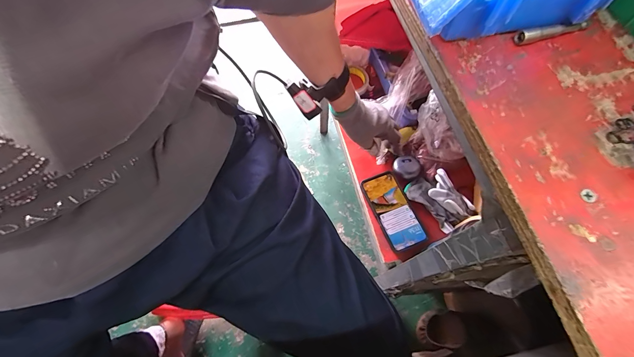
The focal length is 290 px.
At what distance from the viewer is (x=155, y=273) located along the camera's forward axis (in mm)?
290

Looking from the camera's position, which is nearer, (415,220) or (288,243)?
(288,243)

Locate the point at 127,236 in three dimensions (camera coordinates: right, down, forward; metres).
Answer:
(-0.161, 0.049, 0.247)

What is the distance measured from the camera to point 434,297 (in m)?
0.83

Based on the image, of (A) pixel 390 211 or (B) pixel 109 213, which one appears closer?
(B) pixel 109 213

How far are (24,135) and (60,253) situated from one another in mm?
139

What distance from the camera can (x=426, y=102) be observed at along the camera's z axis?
1.771 feet

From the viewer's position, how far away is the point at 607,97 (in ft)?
0.67

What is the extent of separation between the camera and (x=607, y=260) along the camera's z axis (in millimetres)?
155

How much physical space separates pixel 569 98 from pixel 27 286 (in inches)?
16.74

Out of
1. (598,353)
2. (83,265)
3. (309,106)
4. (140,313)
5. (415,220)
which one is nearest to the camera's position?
(598,353)

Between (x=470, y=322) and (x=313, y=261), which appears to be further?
(x=470, y=322)

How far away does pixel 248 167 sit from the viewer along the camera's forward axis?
33.6 cm

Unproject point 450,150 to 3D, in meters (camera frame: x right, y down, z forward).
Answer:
(0.275, -0.057, 0.599)

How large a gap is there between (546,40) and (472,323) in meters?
0.61

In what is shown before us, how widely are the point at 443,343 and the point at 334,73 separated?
25.58 inches

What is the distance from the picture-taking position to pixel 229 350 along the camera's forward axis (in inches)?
30.64

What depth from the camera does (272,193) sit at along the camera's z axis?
0.34 meters

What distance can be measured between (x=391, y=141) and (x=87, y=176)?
462mm

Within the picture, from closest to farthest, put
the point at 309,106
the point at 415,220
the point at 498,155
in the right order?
the point at 498,155, the point at 309,106, the point at 415,220

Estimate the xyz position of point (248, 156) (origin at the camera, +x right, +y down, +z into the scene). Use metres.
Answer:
(-0.081, -0.026, 0.345)

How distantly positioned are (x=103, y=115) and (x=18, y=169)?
0.141 feet

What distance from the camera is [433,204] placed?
59.5 centimetres
